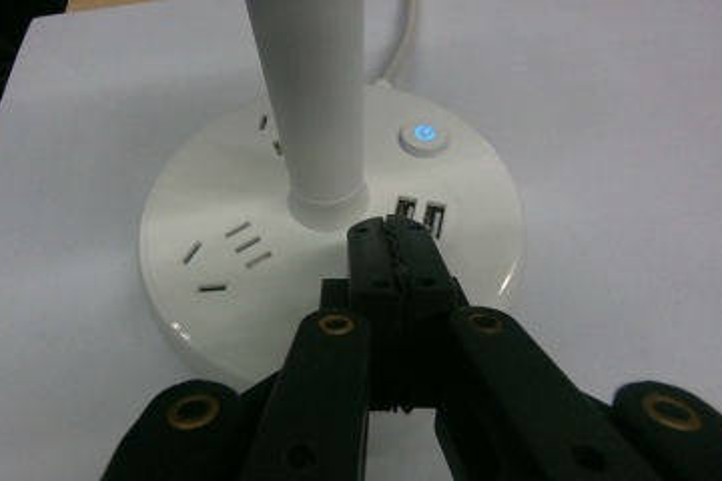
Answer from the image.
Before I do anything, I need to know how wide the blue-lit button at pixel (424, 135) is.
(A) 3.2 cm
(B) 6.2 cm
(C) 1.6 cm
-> C
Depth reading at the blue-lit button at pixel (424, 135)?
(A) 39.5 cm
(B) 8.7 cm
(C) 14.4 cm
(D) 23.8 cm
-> C
